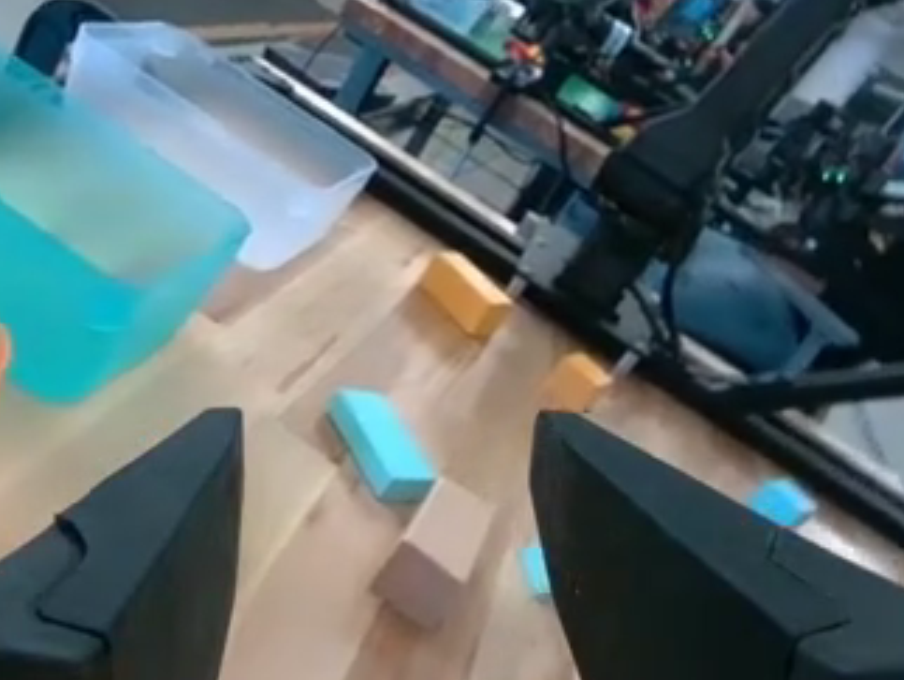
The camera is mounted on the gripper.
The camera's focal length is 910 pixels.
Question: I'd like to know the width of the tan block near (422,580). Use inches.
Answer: Somewhere near 1.2 inches.

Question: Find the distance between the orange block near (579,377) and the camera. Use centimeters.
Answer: About 61.2 centimeters.

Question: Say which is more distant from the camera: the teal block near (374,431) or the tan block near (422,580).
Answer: The teal block is farther.

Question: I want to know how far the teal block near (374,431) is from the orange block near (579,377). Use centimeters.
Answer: It comes to 22.8 centimeters.

